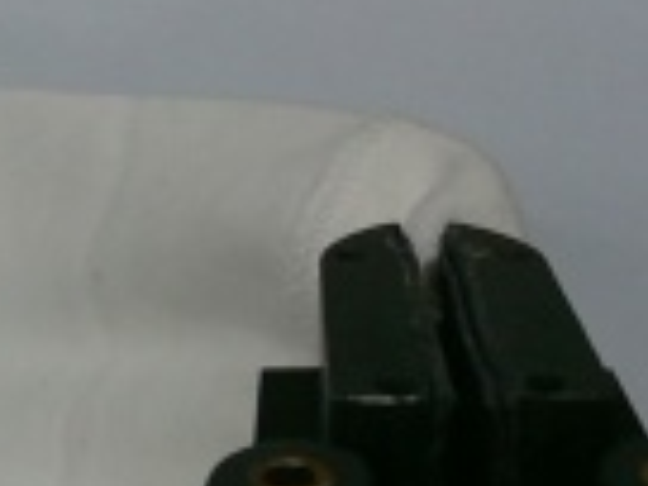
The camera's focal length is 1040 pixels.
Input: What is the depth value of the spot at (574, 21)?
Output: 28.9cm.
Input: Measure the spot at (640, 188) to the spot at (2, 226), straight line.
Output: 14.8cm.
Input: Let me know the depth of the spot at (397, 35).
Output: 28.2cm.
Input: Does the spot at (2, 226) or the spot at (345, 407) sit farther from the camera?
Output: The spot at (2, 226).
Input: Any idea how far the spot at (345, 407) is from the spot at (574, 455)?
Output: 1.7cm.
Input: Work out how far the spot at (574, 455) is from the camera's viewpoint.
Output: 7.6cm.
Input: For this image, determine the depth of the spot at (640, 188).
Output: 25.1cm.
